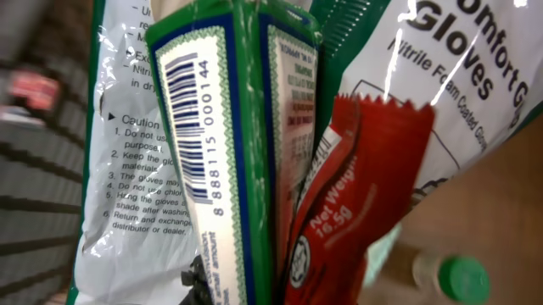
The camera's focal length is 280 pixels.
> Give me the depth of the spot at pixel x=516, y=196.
53.1 cm
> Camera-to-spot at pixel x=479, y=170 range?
53.2 cm
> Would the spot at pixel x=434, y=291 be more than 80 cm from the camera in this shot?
no
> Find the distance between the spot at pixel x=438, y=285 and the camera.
40.2 cm
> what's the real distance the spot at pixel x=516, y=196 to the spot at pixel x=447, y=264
27.3 cm
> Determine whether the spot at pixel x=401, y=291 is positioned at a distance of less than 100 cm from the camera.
yes
